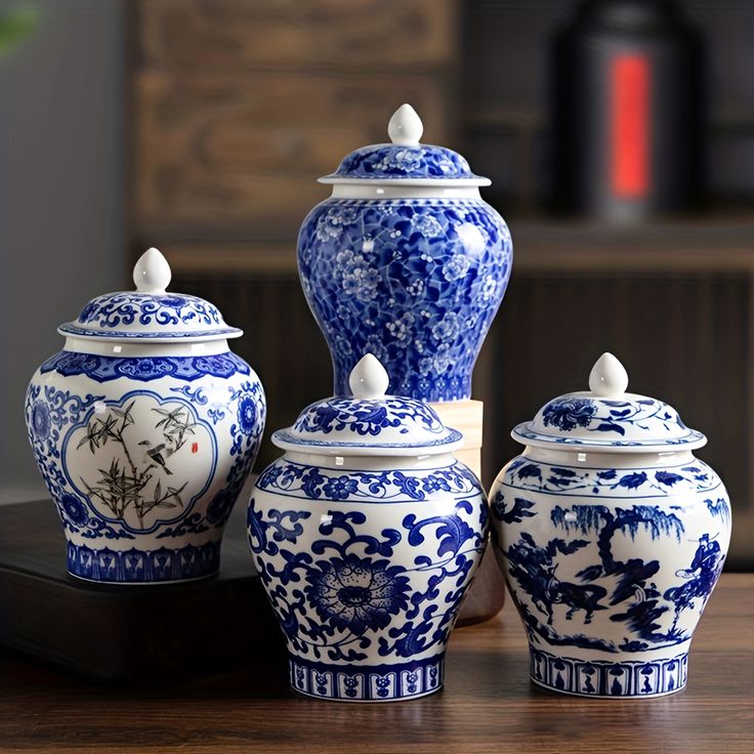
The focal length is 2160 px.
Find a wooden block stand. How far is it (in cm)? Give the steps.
Pixel: (470, 455)
Edges: (462, 402), (487, 619)
Size in pixels = sqrt((487 - 462)^2 + (619 - 402)^2) = 218 px
True size: about 10.4 cm
Depth = focal length * true size / size in pixels = 2160 * 10.4 / 218 = 103.0 cm
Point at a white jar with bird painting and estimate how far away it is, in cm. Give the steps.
Pixel: (145, 430)
Edges: (139, 581), (152, 249)
Size in pixels = sqrt((152 - 139)^2 + (581 - 249)^2) = 332 px
True size: about 14.2 cm
Depth = focal length * true size / size in pixels = 2160 * 14.2 / 332 = 92.4 cm
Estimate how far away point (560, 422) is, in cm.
89.7
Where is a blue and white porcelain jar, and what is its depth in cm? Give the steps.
Pixel: (366, 542)
Edges: (366, 699), (369, 354)
Size in pixels = sqrt((369 - 366)^2 + (699 - 354)^2) = 345 px
True size: about 14.1 cm
Depth = focal length * true size / size in pixels = 2160 * 14.1 / 345 = 88.3 cm
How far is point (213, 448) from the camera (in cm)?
91.9
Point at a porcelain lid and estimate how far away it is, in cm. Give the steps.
Pixel: (608, 419)
Edges: (515, 427), (706, 440)
Size in pixels = sqrt((706 - 515)^2 + (440 - 427)^2) = 191 px
True size: about 7.9 cm
Depth = focal length * true size / size in pixels = 2160 * 7.9 / 191 = 89.3 cm
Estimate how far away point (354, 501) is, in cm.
86.8
